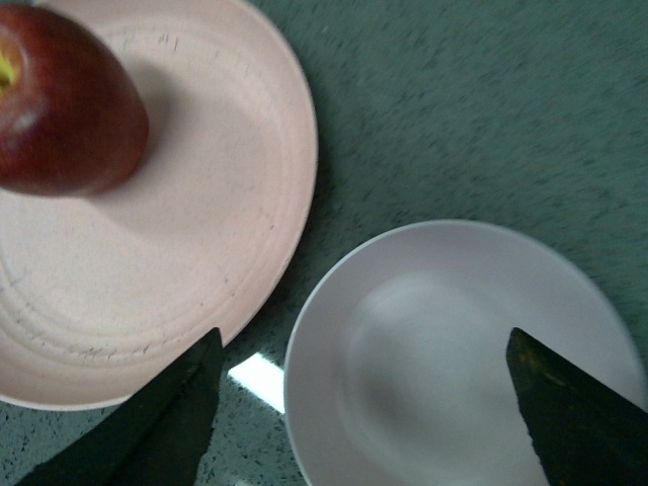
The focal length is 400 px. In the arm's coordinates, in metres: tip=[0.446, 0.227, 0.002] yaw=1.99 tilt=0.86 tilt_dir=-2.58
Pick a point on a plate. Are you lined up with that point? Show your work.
Plate: pixel (399, 392)
Spot straight below the gripper: (371, 359)
Error right in the picture: about 0.014 m
Error up in the picture: about -0.014 m
Picture right, in the arm's axes = (cos(yaw), sin(yaw)) = (cos(1.99), sin(1.99)) = (-0.407, 0.913)
Picture up, in the arm's axes = (-sin(yaw), cos(yaw)) = (-0.913, -0.407)
Move = error right * picture right + error up * picture up = 0.014 * (-0.407, 0.913) + (-0.014) * (-0.913, -0.407) = (0.007, 0.018) m
Target = tip + move = (0.446, 0.227) + (0.007, 0.018) = (0.453, 0.245) m
Length of the move = sqrt(0.007^2 + 0.018^2) = 0.019 m
Lined up (within 0.02 m)? 0.019 < 0.02, so yes
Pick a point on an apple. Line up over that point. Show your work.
Apple: pixel (73, 111)
Spot straight below the gripper: (371, 359)
Error right in the picture: about -0.117 m
Error up in the picture: about 0.094 m
Picture right, in the arm's axes = (cos(yaw), sin(yaw)) = (cos(1.99), sin(1.99)) = (-0.407, 0.913)
Picture up, in the arm's axes = (-sin(yaw), cos(yaw)) = (-0.913, -0.407)
Move = error right * picture right + error up * picture up = -0.117 * (-0.407, 0.913) + 0.094 * (-0.913, -0.407) = (-0.038, -0.145) m
Target = tip + move = (0.446, 0.227) + (-0.038, -0.145) = (0.408, 0.082) m
Length of the move = sqrt((-0.038)^2 + (-0.145)^2) = 0.150 m
Lined up before moving (within 0.02 m)? 0.150 >= 0.02, so no
